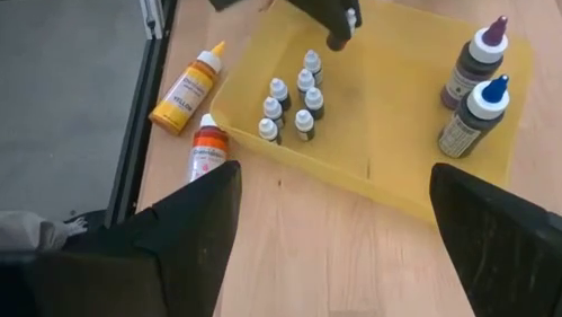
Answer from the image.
Query: How far must I translate sideways so my jaws align with the small bottle seen at (479,62)?
Result: right by 5.5 inches
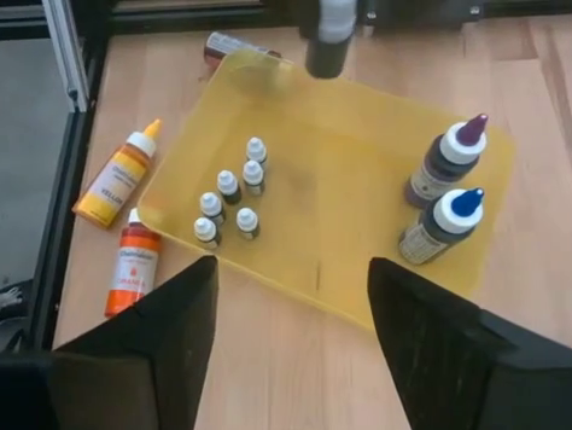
Query: How far must I translate sideways so my jaws align with the small bottle seen at (451,215)?
Result: right by 4.5 inches
